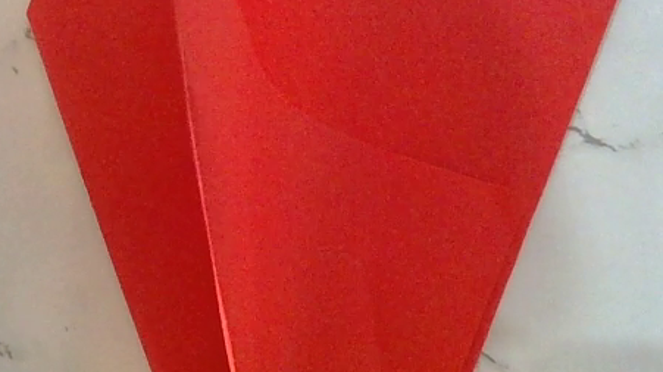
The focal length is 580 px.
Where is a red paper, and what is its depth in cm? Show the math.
Location: (374, 52)
Opposite edges: (46, 60), (519, 245)
Apparent size = √((519 - 46)² + (245 - 60)²) = 508 px
True size ≈ 9.0 cm
Depth = focal length × true size / apparent size = 580 × 9.0 / 508 = 10.3 cm
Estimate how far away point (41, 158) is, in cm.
10.3
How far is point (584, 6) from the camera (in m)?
0.101
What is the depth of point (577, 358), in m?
0.096
